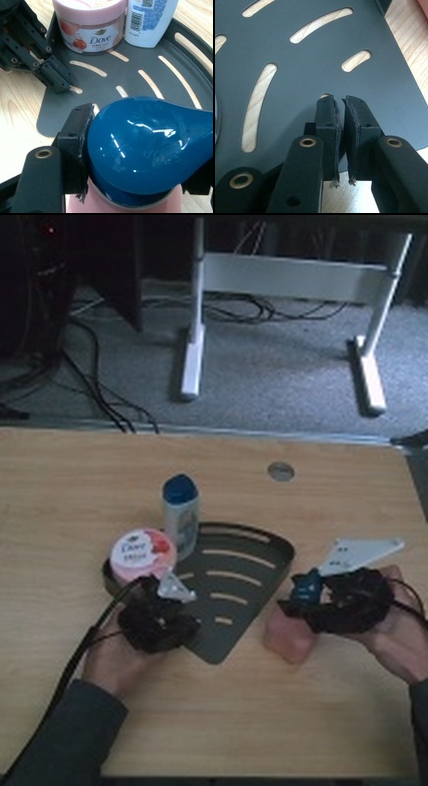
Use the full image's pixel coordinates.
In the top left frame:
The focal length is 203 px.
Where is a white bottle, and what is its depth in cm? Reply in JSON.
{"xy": [148, 16], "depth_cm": 24.6}
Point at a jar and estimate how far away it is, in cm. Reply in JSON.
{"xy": [92, 23], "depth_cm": 23.5}
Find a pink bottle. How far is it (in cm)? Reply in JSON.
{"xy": [154, 149], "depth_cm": 6.5}
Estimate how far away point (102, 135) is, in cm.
7.0
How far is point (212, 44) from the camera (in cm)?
30.0
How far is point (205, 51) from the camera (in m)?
0.246
